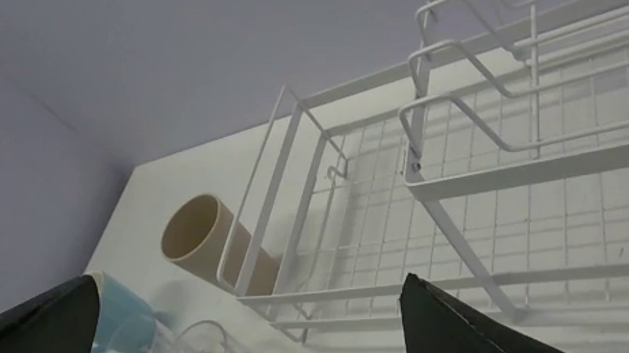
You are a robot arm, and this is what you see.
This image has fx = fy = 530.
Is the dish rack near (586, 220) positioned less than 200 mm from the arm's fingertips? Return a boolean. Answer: False
